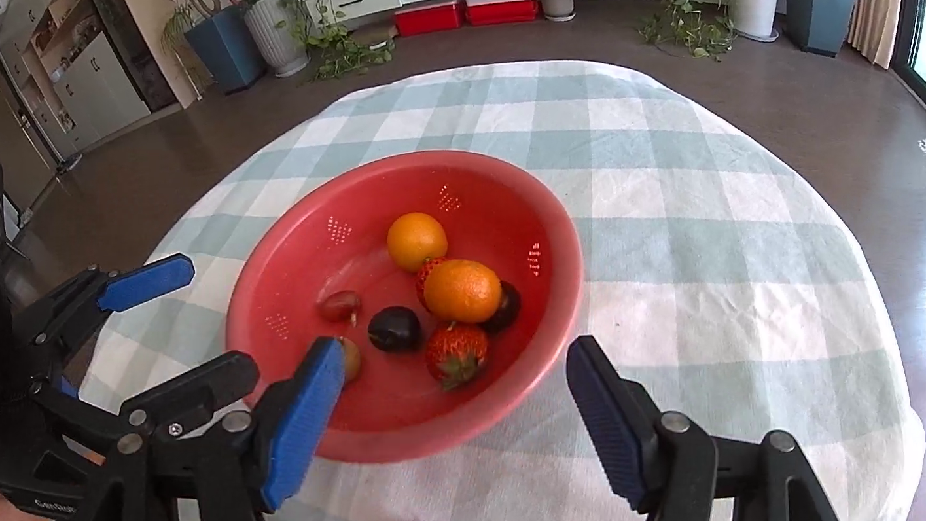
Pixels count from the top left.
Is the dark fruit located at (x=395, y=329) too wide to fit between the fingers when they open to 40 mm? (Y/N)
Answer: N
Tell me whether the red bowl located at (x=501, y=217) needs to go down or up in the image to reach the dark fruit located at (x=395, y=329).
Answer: down
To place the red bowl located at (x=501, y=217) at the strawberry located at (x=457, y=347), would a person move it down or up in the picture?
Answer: down
